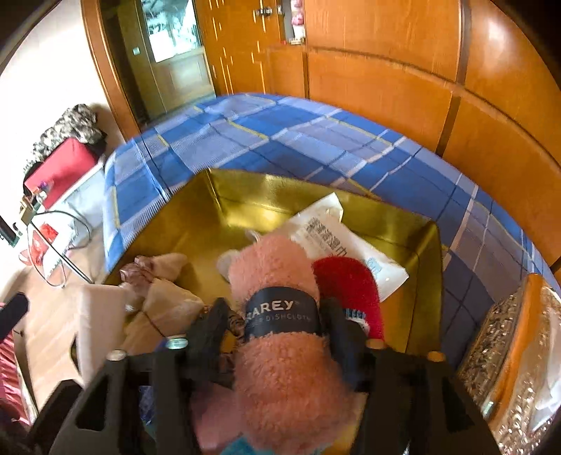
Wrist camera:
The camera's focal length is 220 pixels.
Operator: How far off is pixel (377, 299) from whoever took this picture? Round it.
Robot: 14 cm
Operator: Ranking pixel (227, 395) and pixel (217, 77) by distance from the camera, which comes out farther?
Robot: Pixel (217, 77)
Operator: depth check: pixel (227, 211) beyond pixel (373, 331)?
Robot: Yes
